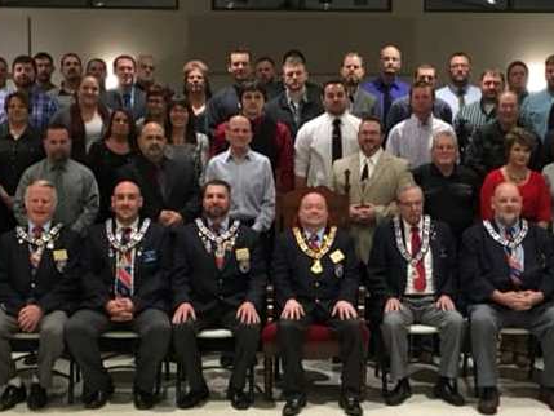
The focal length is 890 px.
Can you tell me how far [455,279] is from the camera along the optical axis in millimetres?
4579

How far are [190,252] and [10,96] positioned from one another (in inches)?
60.1

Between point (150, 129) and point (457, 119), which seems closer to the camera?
point (150, 129)

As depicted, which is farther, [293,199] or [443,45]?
[443,45]

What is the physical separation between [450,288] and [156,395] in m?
1.58

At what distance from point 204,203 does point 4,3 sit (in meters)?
4.93

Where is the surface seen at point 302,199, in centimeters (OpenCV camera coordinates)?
(14, -4, 473)

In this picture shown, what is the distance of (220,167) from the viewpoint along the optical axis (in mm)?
5024

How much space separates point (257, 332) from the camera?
4294mm

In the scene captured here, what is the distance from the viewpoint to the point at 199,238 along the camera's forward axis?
4550 millimetres

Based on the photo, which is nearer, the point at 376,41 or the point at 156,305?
the point at 156,305

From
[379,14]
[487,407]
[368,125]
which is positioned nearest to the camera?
[487,407]

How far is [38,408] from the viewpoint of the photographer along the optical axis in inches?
172

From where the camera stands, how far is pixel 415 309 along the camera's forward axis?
4492 millimetres

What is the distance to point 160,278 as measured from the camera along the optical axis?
4.51m

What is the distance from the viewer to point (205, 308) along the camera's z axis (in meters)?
4.47

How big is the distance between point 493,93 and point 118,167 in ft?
8.32

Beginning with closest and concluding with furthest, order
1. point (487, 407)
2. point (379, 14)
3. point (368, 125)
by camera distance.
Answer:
point (487, 407) → point (368, 125) → point (379, 14)

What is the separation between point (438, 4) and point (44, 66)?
4.02 metres

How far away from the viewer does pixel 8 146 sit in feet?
16.7

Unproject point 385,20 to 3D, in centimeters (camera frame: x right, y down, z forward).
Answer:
(105, -182, 855)

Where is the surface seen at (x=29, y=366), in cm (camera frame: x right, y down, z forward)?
(-141, 90, 513)

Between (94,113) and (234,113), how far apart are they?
913 millimetres
